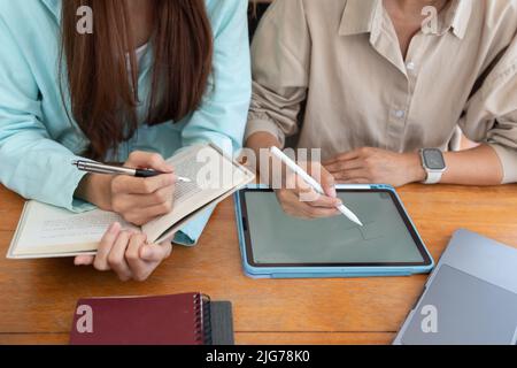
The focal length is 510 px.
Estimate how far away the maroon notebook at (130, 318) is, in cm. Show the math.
Endpoints: (72, 322), (204, 317)
Real size ≈ 16.9 cm
Size in pixels = √((204 − 72)² + (322 − 317)²) = 132 px
Depth = focal length × real size / size in pixels = 510 × 16.9 / 132 = 65.3 cm
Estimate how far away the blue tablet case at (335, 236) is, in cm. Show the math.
Endpoints: (237, 234), (417, 230)
Real size ≈ 26.6 cm
Size in pixels = √((417 − 237)² + (234 − 230)²) = 180 px
Depth = focal length × real size / size in pixels = 510 × 26.6 / 180 = 75.4 cm
